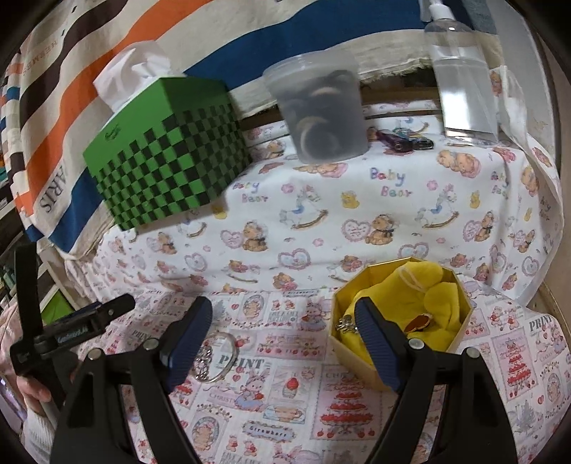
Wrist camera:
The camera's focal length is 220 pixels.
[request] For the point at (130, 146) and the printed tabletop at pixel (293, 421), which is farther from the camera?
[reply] The point at (130, 146) is the farther one.
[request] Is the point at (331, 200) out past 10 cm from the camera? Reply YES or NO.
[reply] YES
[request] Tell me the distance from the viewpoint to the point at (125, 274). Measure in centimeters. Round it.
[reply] About 35 cm.
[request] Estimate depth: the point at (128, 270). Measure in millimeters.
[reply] Depth: 336 mm.
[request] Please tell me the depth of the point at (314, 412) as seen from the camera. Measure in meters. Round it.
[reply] It's about 0.13 m away.
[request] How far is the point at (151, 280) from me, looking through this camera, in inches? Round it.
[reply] It's 13 in away.
